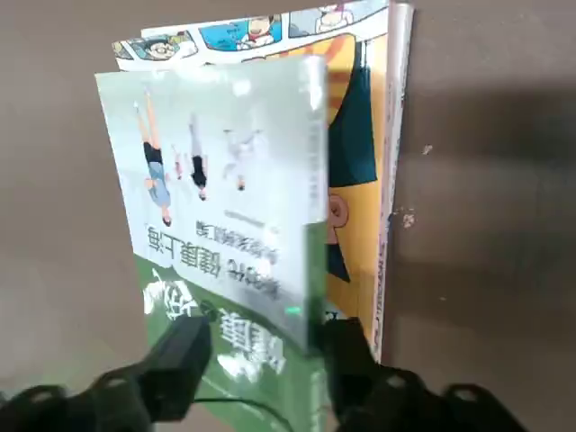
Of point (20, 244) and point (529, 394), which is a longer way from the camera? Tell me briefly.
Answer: The more distant is point (20, 244).
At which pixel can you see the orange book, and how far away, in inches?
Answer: (351, 261), 7.3 inches
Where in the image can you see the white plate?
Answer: I don't see any white plate in this image.
